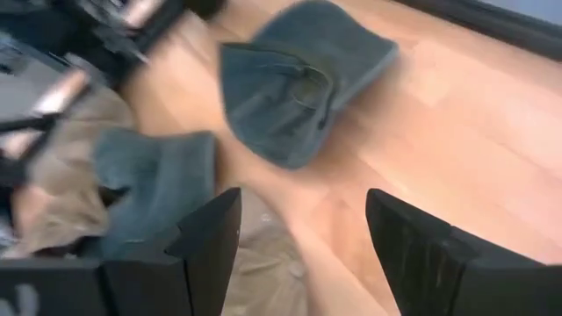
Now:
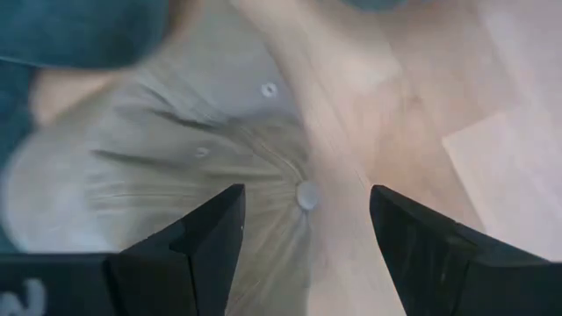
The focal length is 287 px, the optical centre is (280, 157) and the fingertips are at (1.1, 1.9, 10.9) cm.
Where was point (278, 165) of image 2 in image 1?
[280, 258]
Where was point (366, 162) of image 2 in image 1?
[329, 244]
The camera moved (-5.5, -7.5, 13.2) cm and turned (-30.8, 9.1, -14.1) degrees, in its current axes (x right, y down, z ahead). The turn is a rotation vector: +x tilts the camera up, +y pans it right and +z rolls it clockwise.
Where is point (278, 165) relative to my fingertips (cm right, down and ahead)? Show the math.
Same point in image 1: (280, 258)
Lens distortion: small
Corrected for the turn = (280, 258) rotated by (30.8, -9.1, 14.1) degrees = (229, 92)
Disparity in y = 92 - 165 = -73 px
Pixels from centre = 92 - 157 = -65 px
Depth = (focal length * move down - pixels from centre * move ahead) / disparity = (287 * (-7.5) - (-65) * 13.2) / (-73) = (-2152.5 - (-858)) / (-73) = -1294.5 / (-73) = 17.7 cm
Right of the camera = (x - centre x) * depth / focal length = (278 - 280) * 17.7 / 287 = -0.1 cm
Down from the camera = (y - centre y) * depth / focal length = (165 - 157) * 17.7 / 287 = 0.5 cm
Offset = (right, down, depth) - fingertips = (-0.1, 0.5, 17.7) - (1.1, 1.9, 10.9) = (-1.2, -1.4, 6.8) cm
Between the fingers? no
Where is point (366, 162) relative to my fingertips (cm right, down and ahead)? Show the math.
Same point in image 1: (329, 244)
Lens distortion: small
Corrected for the turn = (329, 244) rotated by (30.8, -9.1, 14.1) degrees = (279, 90)
Disparity in x = 279 - 366 = -87 px
Pixels from centre = 279 - 280 = -1 px
Depth = (focal length * move right - pixels from centre * move ahead) / disparity = (287 * (-5.5) - (-1) * 13.2) / (-87) = (-1578.5 - (-13.2)) / (-87) = -1565.3 / (-87) = 18.0 cm
Right of the camera = (x - centre x) * depth / focal length = (366 - 280) * 18.0 / 287 = 5.4 cm
Down from the camera = (y - centre y) * depth / focal length = (162 - 157) * 18.0 / 287 = 0.3 cm
Offset = (right, down, depth) - fingertips = (5.4, 0.3, 18.0) - (1.1, 1.9, 10.9) = (4.3, -1.6, 7.1) cm
Between the fingers? no
